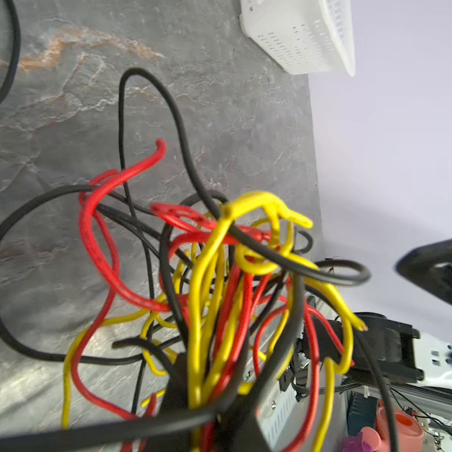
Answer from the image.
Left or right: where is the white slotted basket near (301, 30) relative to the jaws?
Right
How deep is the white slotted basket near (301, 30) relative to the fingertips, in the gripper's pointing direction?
~0.315 m
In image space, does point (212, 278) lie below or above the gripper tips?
Above
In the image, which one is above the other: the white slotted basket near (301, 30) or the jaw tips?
The white slotted basket near (301, 30)
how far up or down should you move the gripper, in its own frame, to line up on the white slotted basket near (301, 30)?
0.144 m up
